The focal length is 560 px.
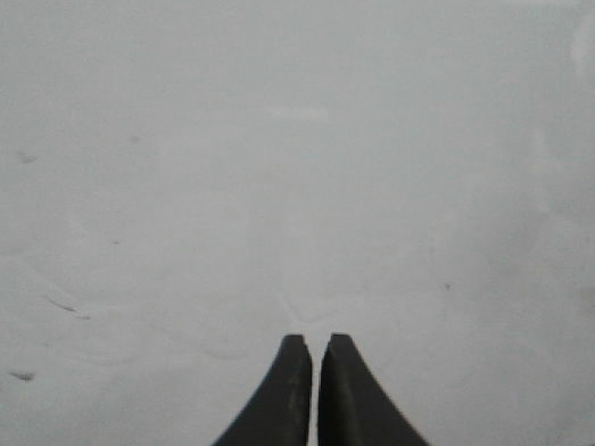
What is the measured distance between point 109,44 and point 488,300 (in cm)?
19.5

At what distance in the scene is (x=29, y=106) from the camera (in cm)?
17.1

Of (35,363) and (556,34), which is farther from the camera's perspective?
(556,34)

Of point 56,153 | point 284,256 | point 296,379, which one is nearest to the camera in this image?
point 296,379

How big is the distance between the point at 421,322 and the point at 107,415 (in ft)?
0.441

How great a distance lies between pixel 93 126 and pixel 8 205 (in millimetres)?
35

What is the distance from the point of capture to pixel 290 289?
0.736 ft

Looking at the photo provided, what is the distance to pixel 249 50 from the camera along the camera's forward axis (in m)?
0.193

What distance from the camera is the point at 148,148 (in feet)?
0.619

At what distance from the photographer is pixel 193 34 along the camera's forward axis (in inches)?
7.26

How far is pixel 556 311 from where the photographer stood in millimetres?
284

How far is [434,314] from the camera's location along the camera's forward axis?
0.831 ft

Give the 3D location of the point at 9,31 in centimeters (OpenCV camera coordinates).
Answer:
(-8.2, -5.5, 16.4)

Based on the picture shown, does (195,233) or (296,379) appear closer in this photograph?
(296,379)

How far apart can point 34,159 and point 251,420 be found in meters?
0.130

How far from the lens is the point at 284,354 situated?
0.331 feet

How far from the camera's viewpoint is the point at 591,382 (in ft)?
1.035

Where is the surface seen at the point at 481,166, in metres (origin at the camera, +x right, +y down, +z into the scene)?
(0.082, -0.025, 0.245)

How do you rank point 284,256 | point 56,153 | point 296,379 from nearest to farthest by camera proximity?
point 296,379
point 56,153
point 284,256

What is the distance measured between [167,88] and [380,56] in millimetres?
82

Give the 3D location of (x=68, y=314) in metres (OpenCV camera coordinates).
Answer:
(-0.077, 0.031, 0.194)

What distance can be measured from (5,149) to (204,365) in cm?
10.3

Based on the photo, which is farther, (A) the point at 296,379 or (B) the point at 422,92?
(B) the point at 422,92
